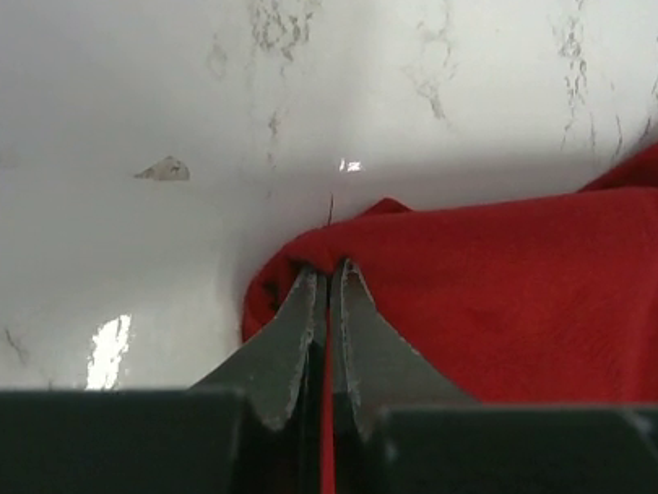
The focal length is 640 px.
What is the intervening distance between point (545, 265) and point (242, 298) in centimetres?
9.2

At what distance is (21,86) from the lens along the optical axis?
0.116m

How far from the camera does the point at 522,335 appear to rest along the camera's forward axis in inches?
7.97

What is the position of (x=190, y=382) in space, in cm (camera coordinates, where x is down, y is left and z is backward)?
(3.3, 3.4, -16.1)

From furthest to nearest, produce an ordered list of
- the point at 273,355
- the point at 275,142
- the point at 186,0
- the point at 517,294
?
the point at 517,294
the point at 275,142
the point at 186,0
the point at 273,355

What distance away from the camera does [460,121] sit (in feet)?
0.583

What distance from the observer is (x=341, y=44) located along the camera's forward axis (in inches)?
5.83

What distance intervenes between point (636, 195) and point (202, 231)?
148mm

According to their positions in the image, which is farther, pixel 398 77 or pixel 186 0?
pixel 398 77

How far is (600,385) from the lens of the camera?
0.760 ft

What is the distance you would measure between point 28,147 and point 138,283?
0.127ft

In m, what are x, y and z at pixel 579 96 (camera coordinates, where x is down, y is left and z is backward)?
(-0.049, -0.081, -0.202)

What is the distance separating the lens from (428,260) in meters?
0.173

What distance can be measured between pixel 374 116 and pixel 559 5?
0.234ft

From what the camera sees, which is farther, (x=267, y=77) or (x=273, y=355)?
(x=267, y=77)

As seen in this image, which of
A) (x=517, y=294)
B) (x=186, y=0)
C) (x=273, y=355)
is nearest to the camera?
(x=273, y=355)

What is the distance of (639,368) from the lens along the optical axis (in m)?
0.244

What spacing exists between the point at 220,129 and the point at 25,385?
0.226 feet

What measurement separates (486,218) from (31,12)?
12.5 cm

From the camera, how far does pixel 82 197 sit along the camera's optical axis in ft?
0.424

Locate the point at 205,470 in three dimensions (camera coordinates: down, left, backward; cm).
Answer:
(1.1, 0.6, -3.3)

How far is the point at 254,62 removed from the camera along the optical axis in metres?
0.138

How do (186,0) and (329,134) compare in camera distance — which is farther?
(329,134)
